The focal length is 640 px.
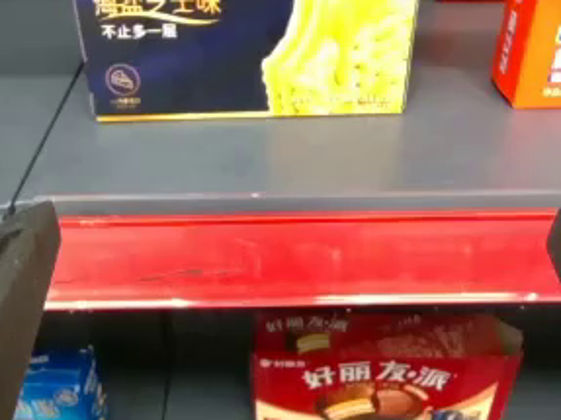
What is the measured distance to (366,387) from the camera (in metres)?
0.66

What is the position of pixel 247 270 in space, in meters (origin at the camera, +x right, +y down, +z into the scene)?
(-0.016, 0.028, 0.297)

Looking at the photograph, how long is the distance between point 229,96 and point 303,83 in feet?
0.14

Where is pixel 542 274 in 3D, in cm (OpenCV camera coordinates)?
(12.1, 3.0, 29.7)

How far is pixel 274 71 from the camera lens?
35.1 centimetres

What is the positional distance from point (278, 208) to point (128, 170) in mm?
78

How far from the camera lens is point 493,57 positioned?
0.39 meters

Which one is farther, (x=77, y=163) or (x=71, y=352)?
(x=71, y=352)

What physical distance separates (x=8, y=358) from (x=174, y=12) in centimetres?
26.7

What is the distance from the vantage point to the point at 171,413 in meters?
0.71

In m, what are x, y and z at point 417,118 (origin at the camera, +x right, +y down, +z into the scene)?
(0.076, -0.051, 0.361)

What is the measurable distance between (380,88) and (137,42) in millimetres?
133

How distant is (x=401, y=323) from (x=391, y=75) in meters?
0.35

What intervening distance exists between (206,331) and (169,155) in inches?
19.74

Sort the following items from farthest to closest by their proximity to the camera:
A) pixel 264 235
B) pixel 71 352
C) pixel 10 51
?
pixel 71 352 > pixel 10 51 > pixel 264 235

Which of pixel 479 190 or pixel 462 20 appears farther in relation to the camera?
pixel 462 20

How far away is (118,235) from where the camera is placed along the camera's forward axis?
0.29 metres

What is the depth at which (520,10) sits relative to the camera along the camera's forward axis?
1.156 feet

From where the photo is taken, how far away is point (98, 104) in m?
0.36

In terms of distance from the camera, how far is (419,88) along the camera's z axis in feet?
1.29

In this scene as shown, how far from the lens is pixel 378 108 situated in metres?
0.36

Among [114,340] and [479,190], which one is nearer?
[479,190]

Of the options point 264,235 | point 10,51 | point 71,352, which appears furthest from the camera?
point 71,352
